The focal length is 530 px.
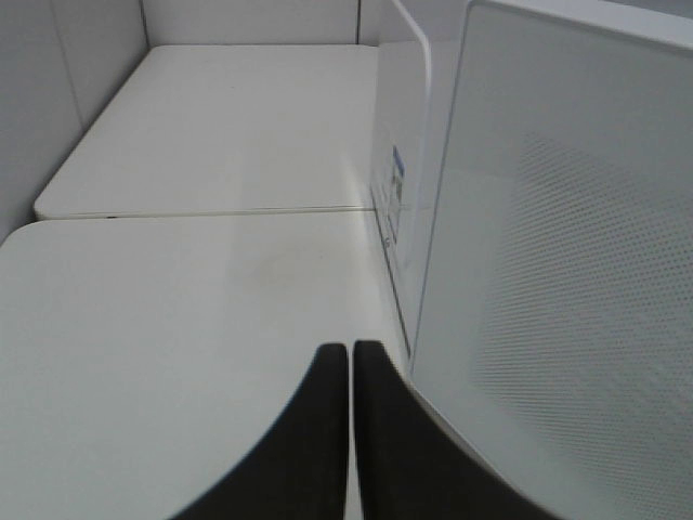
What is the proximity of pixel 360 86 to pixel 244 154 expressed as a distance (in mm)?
279

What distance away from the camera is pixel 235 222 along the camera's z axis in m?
0.54

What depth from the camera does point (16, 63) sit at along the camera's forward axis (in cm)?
52.3

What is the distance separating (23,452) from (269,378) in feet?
0.51

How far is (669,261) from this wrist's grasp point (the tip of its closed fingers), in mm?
137

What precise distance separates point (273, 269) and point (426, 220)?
217 millimetres

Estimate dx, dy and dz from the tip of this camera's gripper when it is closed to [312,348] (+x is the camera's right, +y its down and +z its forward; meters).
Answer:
(-0.024, 0.053, 0.282)

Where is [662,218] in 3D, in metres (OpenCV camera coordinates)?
(0.111, -0.006, 0.189)

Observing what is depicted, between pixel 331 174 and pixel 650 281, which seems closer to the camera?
pixel 650 281

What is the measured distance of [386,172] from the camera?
1.526 feet

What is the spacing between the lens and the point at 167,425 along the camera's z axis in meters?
0.35

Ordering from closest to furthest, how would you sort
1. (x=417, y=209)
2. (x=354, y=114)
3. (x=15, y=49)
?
(x=417, y=209), (x=15, y=49), (x=354, y=114)

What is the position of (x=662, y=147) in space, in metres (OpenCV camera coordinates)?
(0.107, -0.030, 0.181)

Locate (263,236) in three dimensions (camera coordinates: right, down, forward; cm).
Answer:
(-7.8, 0.0, 51.6)

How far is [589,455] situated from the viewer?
0.820 ft

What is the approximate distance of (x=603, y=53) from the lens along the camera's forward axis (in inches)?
7.31

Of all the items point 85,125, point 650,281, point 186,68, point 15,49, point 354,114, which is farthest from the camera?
point 186,68

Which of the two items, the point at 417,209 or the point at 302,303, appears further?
the point at 302,303

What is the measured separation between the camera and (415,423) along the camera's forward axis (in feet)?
0.28

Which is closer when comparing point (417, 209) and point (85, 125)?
point (417, 209)

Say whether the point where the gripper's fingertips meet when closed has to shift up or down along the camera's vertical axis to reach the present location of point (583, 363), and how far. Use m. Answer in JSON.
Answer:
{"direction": "down", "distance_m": 0.024}

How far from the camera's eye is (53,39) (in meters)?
0.60

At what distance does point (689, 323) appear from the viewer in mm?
192

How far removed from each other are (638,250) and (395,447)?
16.0 cm

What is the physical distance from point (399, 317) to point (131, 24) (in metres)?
0.73

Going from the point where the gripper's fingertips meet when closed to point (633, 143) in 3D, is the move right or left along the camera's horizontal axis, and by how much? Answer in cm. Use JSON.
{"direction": "right", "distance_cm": 10.1}

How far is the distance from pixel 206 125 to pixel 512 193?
56.4 cm
